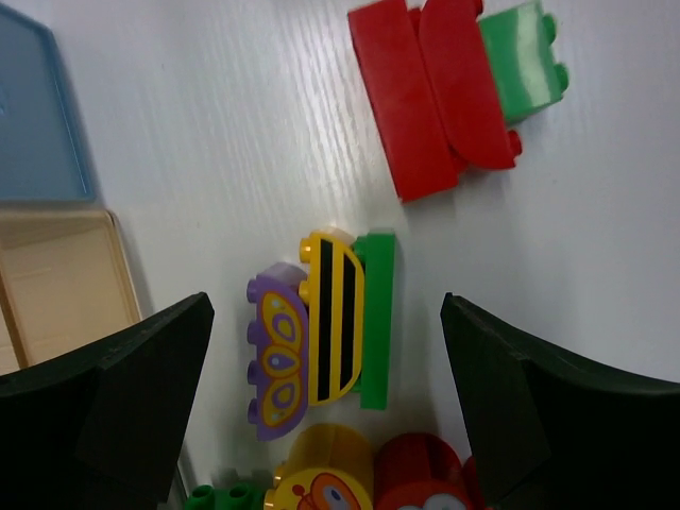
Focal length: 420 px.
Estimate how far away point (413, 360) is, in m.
0.178
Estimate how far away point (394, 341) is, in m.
0.177
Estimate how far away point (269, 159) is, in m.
0.172
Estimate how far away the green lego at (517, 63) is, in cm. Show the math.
Physical size ≈ 1.9 cm
Endpoints: (492, 70), (551, 54)
Size in pixels = √((551 - 492)² + (70 - 54)²) = 61 px
Distance = focal length · physical size / size in pixels = 420 · 1.9 / 61 = 13.1 cm
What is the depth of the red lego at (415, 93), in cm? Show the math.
Physical size ≈ 3.9 cm
Endpoints: (371, 107), (491, 72)
Size in pixels = √((491 - 371)² + (107 - 72)²) = 125 px
Distance = focal length · physical size / size in pixels = 420 · 3.9 / 125 = 13.1 cm
